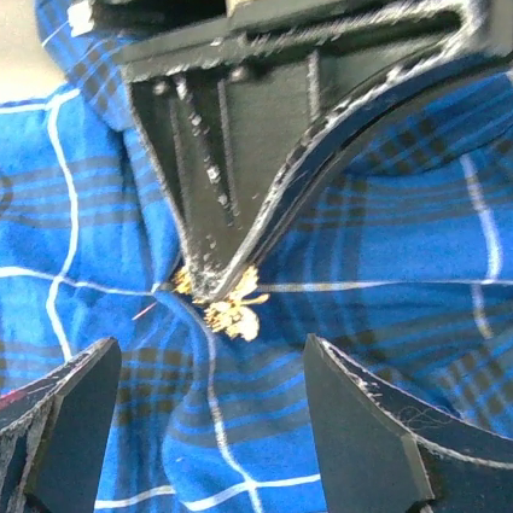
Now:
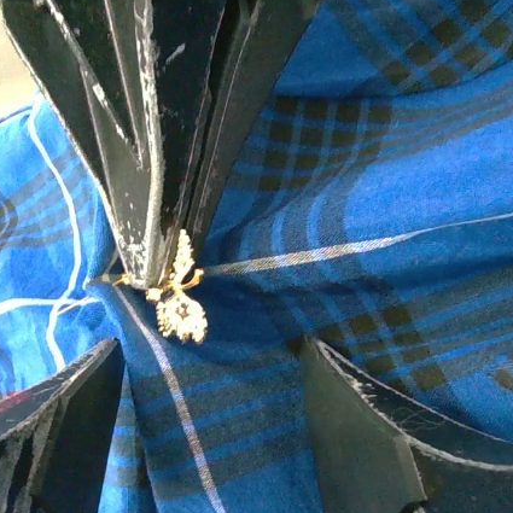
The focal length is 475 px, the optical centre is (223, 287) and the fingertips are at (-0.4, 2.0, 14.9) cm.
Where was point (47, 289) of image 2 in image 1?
[45, 265]
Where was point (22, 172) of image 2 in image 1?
[31, 160]
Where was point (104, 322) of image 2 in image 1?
[99, 303]
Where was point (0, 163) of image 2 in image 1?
[10, 148]
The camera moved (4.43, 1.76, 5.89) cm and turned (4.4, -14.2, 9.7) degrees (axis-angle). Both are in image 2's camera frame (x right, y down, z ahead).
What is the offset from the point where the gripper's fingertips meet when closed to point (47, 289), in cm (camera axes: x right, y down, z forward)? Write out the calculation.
In image 1: (45, 265)
Lens distortion: small
Corrected for the turn = (45, 265) rotated by (-4.4, 14.2, -9.7) degrees = (172, 321)
Disparity in x = 172 - 47 = 125 px
Pixels from centre = 172 - 223 = -51 px
Depth = (focal length * move right - pixels from centre * move ahead) / disparity = (475 * 4.43 - (-51) * 5.89) / 125 = (2104.25 - (-300.39)) / 125 = 2404.64 / 125 = 19.2 cm
Right of the camera = (x - centre x) * depth / focal length = (47 - 223) * 19.2 / 475 = -7.1 cm
Down from the camera = (y - centre y) * depth / focal length = (289 - 287) * 19.2 / 475 = 0.1 cm
Offset = (right, down, depth) - fingertips = (-7.1, 0.1, 19.2) - (-0.4, 2.0, 14.9) = (-6.7, -1.9, 4.3) cm
Between the fingers? no
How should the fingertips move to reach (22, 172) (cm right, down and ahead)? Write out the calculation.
In image 1: (31, 160)
Lens distortion: small
Corrected for the turn = (31, 160) rotated by (-4.4, 14.2, -9.7) degrees = (145, 227)
Disparity in x = 145 - 22 = 123 px
Pixels from centre = 145 - 223 = -78 px
Depth = (focal length * move right - pixels from centre * move ahead) / disparity = (475 * 4.43 - (-78) * 5.89) / 123 = (2104.25 - (-459.42)) / 123 = 2563.67 / 123 = 20.8 cm
Right of the camera = (x - centre x) * depth / focal length = (22 - 223) * 20.8 / 475 = -8.8 cm
Down from the camera = (y - centre y) * depth / focal length = (172 - 287) * 20.8 / 475 = -5.0 cm
Offset = (right, down, depth) - fingertips = (-8.8, -5.0, 20.8) - (-0.4, 2.0, 14.9) = (-8.4, -7.0, 5.9) cm
Between the fingers? no
